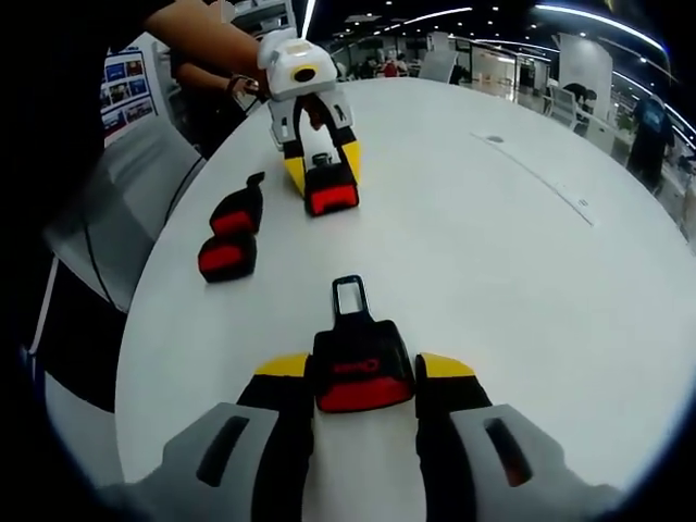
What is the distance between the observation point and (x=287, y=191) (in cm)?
28.6

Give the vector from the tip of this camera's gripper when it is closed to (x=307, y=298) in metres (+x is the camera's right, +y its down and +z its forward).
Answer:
(-0.041, -0.030, 0.047)

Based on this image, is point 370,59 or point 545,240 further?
point 370,59

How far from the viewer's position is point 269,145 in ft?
1.48

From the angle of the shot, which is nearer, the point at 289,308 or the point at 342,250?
the point at 289,308

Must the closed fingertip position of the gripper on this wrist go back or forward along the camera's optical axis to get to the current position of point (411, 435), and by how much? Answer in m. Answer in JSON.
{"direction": "back", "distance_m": 0.026}

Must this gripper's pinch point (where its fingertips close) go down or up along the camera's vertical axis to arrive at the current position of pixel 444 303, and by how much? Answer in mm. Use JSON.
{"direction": "up", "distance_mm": 28}

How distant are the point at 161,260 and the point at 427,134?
497 mm

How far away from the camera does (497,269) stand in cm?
16.8

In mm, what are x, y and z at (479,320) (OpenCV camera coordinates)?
(88, 45, 143)

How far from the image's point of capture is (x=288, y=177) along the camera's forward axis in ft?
1.03

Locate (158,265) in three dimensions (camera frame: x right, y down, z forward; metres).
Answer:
(-0.263, 0.012, 0.225)

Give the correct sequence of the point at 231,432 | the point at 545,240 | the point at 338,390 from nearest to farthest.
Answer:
the point at 231,432 → the point at 338,390 → the point at 545,240

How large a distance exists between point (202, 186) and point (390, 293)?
0.42 meters

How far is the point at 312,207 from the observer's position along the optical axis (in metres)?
0.22

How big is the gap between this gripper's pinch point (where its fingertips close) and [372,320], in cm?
2.6

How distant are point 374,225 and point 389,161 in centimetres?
14.6

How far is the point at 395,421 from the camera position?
10.7cm

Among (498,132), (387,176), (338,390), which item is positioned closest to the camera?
(338,390)

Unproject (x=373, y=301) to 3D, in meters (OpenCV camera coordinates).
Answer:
(0.014, 0.032, 0.165)

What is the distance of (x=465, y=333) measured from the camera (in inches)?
5.43

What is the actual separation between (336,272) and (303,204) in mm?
112

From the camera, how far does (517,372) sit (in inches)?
4.37

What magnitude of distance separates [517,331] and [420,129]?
1.376ft

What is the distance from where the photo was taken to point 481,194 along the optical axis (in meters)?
0.24

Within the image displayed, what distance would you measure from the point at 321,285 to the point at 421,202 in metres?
0.14

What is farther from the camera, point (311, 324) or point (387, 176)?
point (387, 176)
